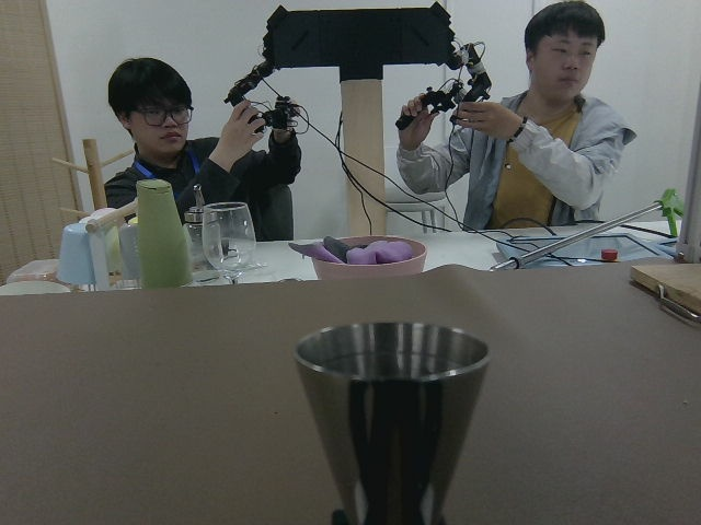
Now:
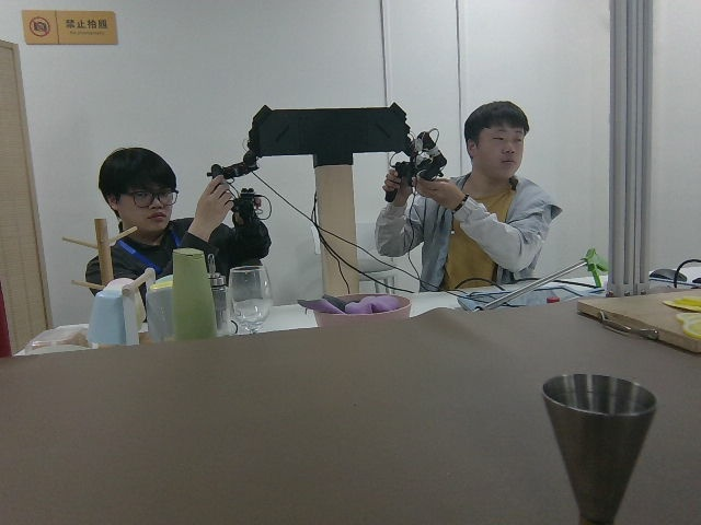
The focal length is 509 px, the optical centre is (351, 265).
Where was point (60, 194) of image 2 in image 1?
[97, 108]
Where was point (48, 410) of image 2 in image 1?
out of view
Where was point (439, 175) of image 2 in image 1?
[484, 97]
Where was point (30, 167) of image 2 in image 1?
[56, 80]
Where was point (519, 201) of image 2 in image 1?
[586, 125]
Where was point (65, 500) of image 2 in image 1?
out of view
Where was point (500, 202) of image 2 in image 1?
[563, 127]
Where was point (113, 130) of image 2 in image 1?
[147, 39]
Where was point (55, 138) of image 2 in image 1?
[89, 48]
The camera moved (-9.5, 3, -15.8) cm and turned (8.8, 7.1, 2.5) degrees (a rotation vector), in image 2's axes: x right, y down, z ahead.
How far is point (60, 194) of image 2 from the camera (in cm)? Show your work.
Same point in image 1: (97, 108)
Lens distortion: small
Corrected for the turn = (97, 108) rotated by (-8.8, -7.1, -2.5) degrees = (18, 195)
Parallax in x = 18 - 60 = -42 px
Pixels from centre = 18 - 351 = -333 px
Depth = (focal length * move right - pixels from centre * move ahead) / parallax = (509 * (-9.5) - (-333) * (-15.8)) / (-42) = (-4835.5 - 5261.4) / (-42) = -10096.9 / (-42) = 240.4 cm
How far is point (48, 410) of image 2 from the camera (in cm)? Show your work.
Same point in image 1: out of view, so can't triangulate
Depth by eye ≈ 53.3 cm
